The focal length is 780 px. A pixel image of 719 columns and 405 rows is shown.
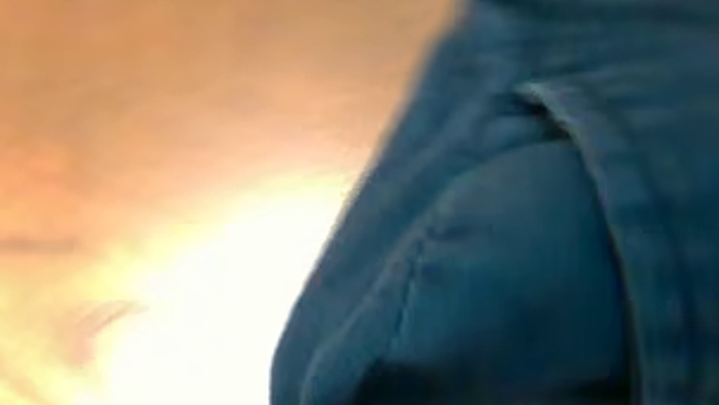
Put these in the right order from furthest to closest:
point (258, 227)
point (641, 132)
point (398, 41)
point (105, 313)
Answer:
1. point (105, 313)
2. point (258, 227)
3. point (398, 41)
4. point (641, 132)

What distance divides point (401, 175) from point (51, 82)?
15.3cm

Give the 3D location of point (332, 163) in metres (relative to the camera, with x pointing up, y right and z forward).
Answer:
(0.014, -0.010, 0.279)

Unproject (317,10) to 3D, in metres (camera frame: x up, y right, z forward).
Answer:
(0.069, -0.015, 0.275)

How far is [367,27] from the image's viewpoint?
271 mm

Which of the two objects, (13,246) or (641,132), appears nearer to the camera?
(641,132)

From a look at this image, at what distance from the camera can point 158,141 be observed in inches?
11.69

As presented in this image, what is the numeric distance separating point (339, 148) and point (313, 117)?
1.5cm

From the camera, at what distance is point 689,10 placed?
0.243 meters

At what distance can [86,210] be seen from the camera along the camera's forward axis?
0.309 meters

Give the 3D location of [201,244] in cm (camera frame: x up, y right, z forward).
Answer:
(-1.6, -6.2, 29.7)

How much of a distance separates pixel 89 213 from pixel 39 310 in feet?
0.166

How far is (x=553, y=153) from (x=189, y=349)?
157 millimetres

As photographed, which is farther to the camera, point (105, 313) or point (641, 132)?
point (105, 313)

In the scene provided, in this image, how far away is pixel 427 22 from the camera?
10.46 inches

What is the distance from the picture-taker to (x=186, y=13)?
11.36 inches

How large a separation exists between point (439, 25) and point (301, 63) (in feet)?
0.167

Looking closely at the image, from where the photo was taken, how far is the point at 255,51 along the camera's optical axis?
0.283 metres

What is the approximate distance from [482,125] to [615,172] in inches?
1.75

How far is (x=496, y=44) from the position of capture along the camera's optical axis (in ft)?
0.848

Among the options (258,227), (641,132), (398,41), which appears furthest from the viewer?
(258,227)

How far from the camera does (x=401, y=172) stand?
264mm

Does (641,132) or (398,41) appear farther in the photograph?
(398,41)
